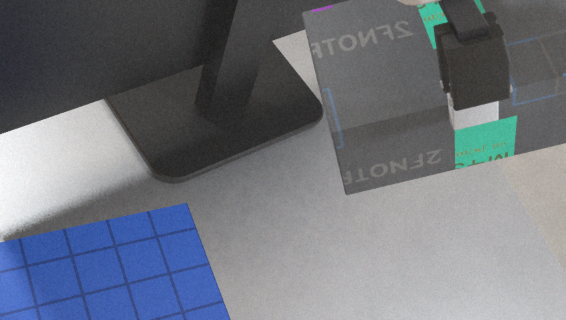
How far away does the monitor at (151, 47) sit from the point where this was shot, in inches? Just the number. 29.2
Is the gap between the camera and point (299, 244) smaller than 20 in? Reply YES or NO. NO.
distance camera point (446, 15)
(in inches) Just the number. 15.3
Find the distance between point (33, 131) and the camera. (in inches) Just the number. 31.8
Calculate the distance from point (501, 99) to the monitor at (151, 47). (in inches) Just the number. 16.9
